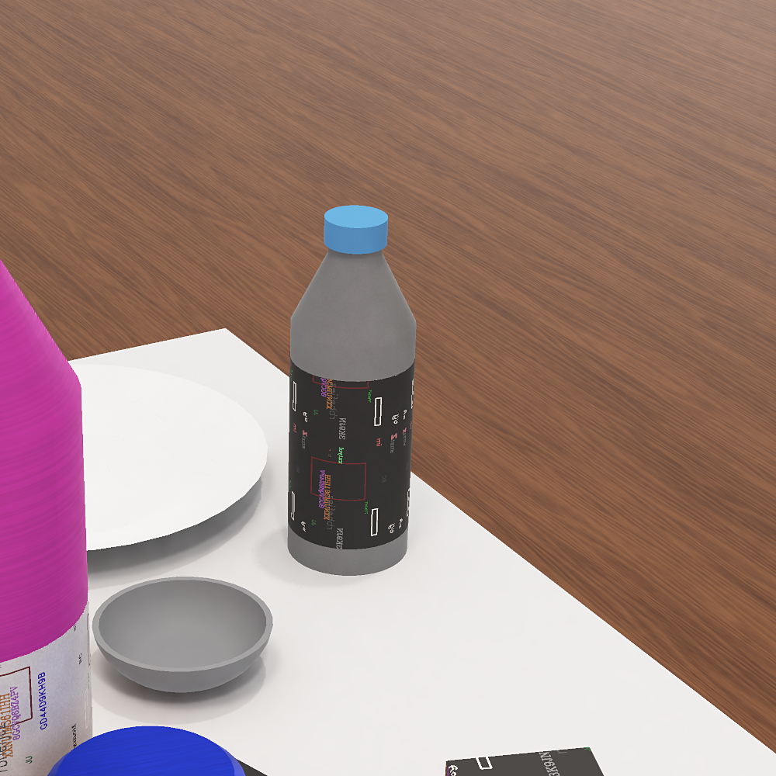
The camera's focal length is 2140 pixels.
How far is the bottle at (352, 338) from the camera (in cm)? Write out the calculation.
True size ~ 18.3 cm
Endpoints: (348, 575), (355, 206)
Size in pixels = sqrt((355 - 348)**2 + (575 - 206)**2) = 369 px
Depth = focal length * true size / size in pixels = 2140 * 18.3 / 369 = 106.1 cm
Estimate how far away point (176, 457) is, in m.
1.155
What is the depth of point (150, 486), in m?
1.125
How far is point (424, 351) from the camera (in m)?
3.338
